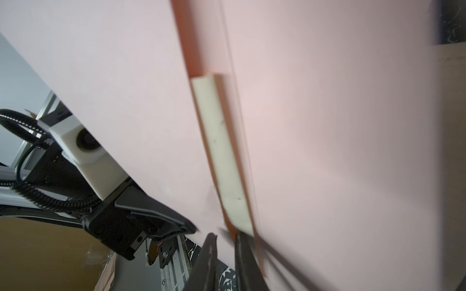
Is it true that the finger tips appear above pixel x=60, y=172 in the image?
no
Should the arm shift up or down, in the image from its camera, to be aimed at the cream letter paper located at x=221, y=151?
up
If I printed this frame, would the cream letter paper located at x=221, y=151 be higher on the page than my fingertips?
yes
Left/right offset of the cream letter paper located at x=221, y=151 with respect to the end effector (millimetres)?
left by 2 millimetres
